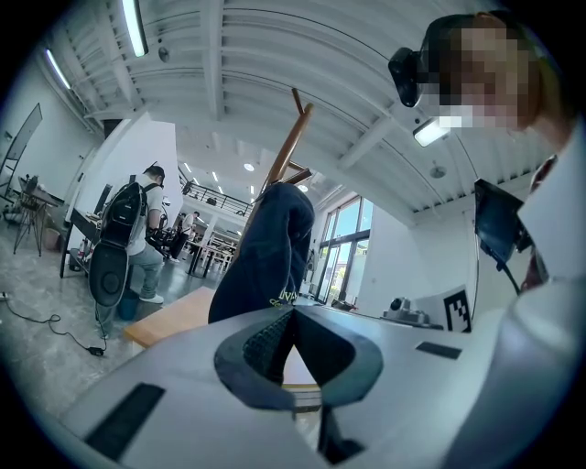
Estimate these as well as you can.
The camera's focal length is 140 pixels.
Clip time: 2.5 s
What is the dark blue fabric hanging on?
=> The dark blue fabric is hanging on a wooden stand.
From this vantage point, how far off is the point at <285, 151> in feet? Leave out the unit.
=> 1.0
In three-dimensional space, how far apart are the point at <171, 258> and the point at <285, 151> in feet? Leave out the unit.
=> 16.0
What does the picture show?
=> A fisheye view from a gripper shows dark blue fabric draped on a wooden stand in a bright, white-ceilinged workspace with several people.
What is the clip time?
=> 2.5 seconds
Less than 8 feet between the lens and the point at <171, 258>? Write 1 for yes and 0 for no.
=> 0
